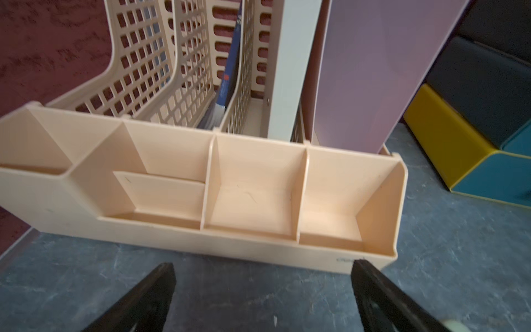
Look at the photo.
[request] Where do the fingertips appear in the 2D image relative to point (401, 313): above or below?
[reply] above
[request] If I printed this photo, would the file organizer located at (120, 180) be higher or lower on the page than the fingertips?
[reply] higher
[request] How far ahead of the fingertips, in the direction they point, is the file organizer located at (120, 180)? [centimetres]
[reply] around 7.4 centimetres
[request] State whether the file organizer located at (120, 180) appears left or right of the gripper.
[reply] left
